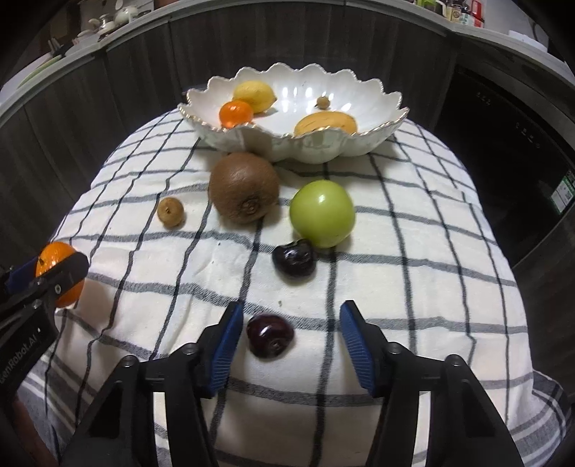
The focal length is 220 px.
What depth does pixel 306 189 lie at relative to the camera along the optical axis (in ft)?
0.486

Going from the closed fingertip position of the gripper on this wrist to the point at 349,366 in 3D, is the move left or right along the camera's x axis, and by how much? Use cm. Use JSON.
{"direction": "right", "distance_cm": 3.5}

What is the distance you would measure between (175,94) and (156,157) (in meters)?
0.683

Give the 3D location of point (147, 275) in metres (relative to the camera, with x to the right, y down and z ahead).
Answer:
(-0.116, 0.023, 0.152)

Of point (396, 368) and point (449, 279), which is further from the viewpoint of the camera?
point (449, 279)

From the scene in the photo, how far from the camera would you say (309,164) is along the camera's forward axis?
0.231m

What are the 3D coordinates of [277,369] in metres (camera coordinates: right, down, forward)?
(-0.008, 0.074, 0.119)

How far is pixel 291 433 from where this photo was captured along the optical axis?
96 millimetres

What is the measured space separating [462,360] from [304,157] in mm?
189

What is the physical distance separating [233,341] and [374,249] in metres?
0.127

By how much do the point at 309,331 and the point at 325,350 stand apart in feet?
0.052

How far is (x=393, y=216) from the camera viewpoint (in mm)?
191

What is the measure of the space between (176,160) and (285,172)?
14.6 cm

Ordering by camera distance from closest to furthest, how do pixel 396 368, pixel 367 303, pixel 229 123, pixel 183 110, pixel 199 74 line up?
pixel 396 368, pixel 367 303, pixel 183 110, pixel 229 123, pixel 199 74

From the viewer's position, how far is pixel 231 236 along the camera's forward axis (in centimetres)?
17.4

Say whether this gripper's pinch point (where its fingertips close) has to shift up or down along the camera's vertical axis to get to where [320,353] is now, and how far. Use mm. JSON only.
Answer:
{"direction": "down", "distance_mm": 29}

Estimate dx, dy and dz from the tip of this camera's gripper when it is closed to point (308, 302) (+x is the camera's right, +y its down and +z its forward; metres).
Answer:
(0.011, 0.001, 0.017)

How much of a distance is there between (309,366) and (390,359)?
0.065 metres

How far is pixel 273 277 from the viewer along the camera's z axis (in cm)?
15.5

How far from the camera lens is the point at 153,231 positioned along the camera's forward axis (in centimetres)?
17.6

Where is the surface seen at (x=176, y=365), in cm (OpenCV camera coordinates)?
(-4.3, 4.4, 6.6)

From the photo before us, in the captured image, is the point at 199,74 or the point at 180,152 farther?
the point at 199,74

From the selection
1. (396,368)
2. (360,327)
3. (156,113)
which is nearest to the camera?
(396,368)

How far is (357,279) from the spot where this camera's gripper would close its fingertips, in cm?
5.6

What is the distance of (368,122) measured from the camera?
26.2 cm

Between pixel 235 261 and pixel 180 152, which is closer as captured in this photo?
pixel 235 261

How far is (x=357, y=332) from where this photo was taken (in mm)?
91
